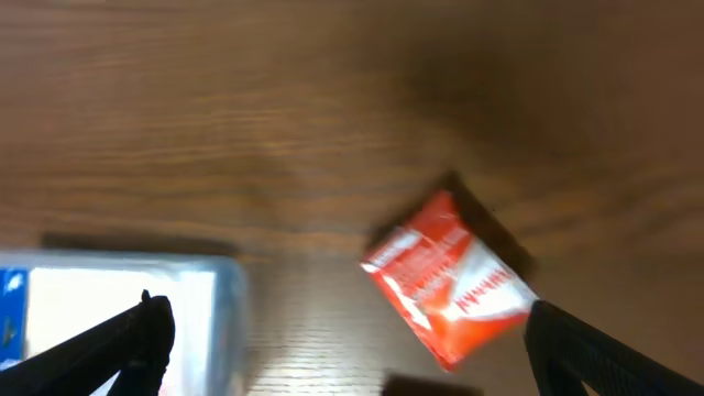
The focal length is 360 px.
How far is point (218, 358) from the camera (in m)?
0.236
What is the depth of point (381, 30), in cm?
25.4
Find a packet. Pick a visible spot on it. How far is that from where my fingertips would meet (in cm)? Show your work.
Where the fingertips would meet: at (347, 327), depth ≈ 9.5 cm
Packet: at (460, 297), depth ≈ 20.4 cm
Forward = object depth − fingertip depth = 20.4 − 9.5 = 10.9 cm
Right of the fingertips ≈ 6.4 cm
Down from the fingertips ≈ 2.3 cm
Straight-line distance = √(forward² + right² + down²) = √(10.9² + 6.4² + 2.3²) = 12.8 cm
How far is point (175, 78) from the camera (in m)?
0.274
